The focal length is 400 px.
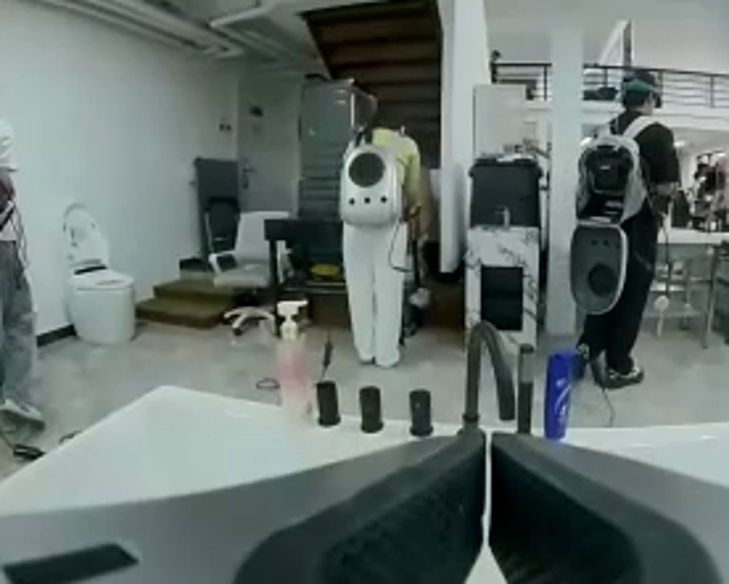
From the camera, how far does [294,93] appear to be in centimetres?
457.4

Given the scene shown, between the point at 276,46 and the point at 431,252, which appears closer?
the point at 431,252

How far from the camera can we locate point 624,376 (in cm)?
187.2

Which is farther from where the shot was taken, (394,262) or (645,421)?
(394,262)

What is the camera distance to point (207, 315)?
130.19 inches

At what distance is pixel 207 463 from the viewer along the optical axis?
2.893 feet

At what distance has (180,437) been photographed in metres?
0.92

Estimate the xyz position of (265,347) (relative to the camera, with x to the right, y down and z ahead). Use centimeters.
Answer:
(-69.0, 38.4, 287.6)

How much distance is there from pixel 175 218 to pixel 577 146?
12.417 ft

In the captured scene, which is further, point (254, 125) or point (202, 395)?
point (254, 125)

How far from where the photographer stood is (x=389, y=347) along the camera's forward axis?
8.053 feet

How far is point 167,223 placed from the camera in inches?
156.88

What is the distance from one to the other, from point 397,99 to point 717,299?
344.0 centimetres

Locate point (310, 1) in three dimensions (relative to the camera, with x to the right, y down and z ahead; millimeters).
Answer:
(-580, -2331, 2870)

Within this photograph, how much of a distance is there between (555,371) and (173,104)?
4337 mm

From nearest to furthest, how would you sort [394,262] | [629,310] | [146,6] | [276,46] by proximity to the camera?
[629,310]
[394,262]
[146,6]
[276,46]

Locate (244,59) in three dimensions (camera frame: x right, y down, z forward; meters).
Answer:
(-1.581, -2.704, 4.460)

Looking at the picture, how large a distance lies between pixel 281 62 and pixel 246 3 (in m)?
1.13

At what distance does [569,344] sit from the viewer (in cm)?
249.9

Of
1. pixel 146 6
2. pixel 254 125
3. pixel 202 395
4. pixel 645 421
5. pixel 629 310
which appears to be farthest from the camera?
pixel 254 125

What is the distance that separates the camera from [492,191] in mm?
2953

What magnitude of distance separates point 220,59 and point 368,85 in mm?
1802

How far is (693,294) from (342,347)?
8.814 ft
